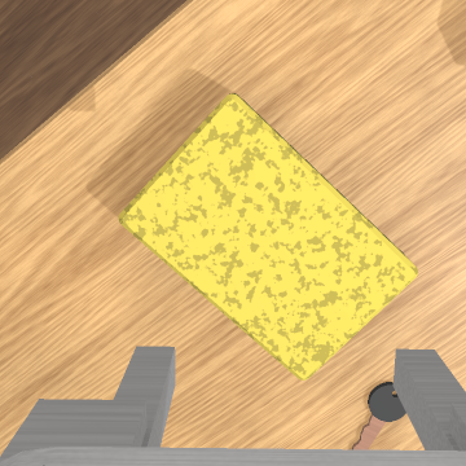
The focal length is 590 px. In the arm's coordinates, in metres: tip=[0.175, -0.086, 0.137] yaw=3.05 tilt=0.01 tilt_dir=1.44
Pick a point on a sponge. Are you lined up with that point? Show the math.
Sponge: at (267, 238)
Going straight down, the gripper lands at: (268, 244)
Gap right in the image: about 0.000 m
Gap up in the image: about 0.003 m
Image right, in the arm's axes = (cos(yaw), sin(yaw)) = (cos(3.05), sin(3.05)) = (-0.996, 0.091)
Image up, in the arm's axes = (-sin(yaw), cos(yaw)) = (-0.091, -0.996)
Move = gap right * image right + gap up * image up = 0.000 * (-0.996, 0.091) + 0.003 * (-0.091, -0.996) = (0.000, -0.003) m
New position = tip + move = (0.175, -0.086) + (0.000, -0.003) = (0.175, -0.089) m
Length of the move = sqrt(0.000^2 + (-0.003)^2) = 0.003 m
Lined up (within 0.02 m)? 0.003 < 0.02, so yes
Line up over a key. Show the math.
Key: at (381, 413)
Going straight down, the gripper lands at: (268, 244)
Gap right in the image: about 0.060 m
Gap up in the image: about -0.093 m
Image right, in the arm's axes = (cos(yaw), sin(yaw)) = (cos(3.05), sin(3.05)) = (-0.996, 0.091)
Image up, in the arm's axes = (-sin(yaw), cos(yaw)) = (-0.091, -0.996)
Move = gap right * image right + gap up * image up = 0.060 * (-0.996, 0.091) + (-0.093) * (-0.091, -0.996) = (-0.051, 0.098) m
New position = tip + move = (0.175, -0.086) + (-0.051, 0.098) = (0.124, 0.012) m
Length of the move = sqrt((-0.051)^2 + 0.098^2) = 0.110 m
Lined up before moving (within 0.02 m)? 0.110 >= 0.02, so no
